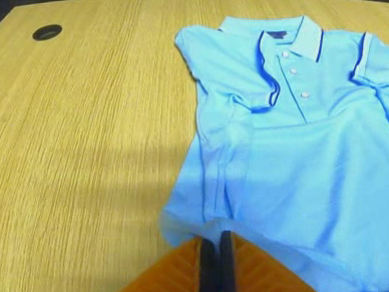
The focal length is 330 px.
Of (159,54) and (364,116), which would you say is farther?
(159,54)

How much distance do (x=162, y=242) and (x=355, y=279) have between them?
167 millimetres

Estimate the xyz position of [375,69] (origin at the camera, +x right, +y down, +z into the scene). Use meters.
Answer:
(0.260, -0.119, 0.396)

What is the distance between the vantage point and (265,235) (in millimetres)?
257

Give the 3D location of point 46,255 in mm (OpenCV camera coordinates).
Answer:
(-135, 116, 257)

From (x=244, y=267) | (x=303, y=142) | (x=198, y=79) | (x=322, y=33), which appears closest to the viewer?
(x=244, y=267)

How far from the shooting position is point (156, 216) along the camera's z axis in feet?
0.94

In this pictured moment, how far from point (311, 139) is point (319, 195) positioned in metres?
0.08

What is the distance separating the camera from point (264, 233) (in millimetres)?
261

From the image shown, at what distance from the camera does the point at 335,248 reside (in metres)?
0.24

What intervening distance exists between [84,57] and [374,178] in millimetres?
428

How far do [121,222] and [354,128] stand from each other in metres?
0.27

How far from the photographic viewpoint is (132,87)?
40.2cm

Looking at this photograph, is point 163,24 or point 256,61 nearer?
point 256,61

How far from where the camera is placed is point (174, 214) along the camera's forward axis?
28.0 centimetres

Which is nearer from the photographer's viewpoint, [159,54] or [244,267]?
[244,267]

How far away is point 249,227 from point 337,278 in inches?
3.50

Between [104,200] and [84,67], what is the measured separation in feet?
0.79

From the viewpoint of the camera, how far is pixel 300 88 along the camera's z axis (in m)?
0.39

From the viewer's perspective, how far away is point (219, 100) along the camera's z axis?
363mm

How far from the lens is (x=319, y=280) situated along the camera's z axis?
0.21 m

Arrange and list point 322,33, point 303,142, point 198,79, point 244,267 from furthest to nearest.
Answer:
point 322,33 > point 198,79 > point 303,142 > point 244,267

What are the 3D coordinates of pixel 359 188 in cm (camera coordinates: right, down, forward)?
(15.9, 5.2, 28.2)
